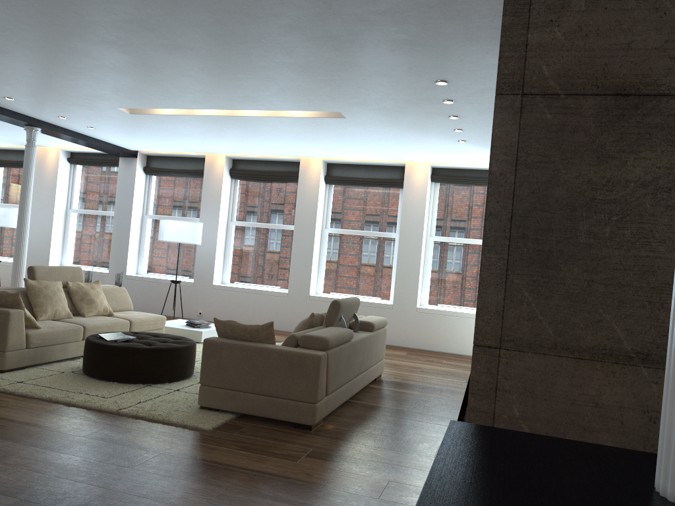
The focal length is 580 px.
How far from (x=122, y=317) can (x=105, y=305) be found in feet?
0.80

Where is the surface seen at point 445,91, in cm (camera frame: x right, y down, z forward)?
(103, -153, 555)

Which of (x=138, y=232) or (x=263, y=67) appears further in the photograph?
(x=138, y=232)

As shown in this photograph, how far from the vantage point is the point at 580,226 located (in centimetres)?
223

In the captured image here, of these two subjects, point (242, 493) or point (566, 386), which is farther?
point (242, 493)

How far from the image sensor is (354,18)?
13.3 feet

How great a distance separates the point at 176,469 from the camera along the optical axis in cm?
343

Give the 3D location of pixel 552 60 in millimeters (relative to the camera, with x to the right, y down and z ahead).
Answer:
(839, -752, 2287)

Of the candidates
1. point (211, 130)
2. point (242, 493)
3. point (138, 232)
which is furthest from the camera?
point (138, 232)

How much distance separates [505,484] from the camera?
41.3 inches

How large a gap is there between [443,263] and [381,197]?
1.55m

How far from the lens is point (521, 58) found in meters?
2.32

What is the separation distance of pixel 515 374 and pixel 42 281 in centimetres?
566

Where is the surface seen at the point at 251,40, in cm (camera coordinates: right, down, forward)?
(-69, -170, 467)

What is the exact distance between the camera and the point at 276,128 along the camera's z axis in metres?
7.85

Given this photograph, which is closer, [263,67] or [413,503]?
[413,503]

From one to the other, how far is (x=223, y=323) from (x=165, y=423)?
89 centimetres

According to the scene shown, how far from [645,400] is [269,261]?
28.7 ft

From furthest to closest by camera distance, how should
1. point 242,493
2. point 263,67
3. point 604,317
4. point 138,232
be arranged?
point 138,232
point 263,67
point 242,493
point 604,317

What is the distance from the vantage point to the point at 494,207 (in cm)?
233

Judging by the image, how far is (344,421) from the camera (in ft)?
15.7

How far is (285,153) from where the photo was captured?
31.9ft

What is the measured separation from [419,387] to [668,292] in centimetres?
449
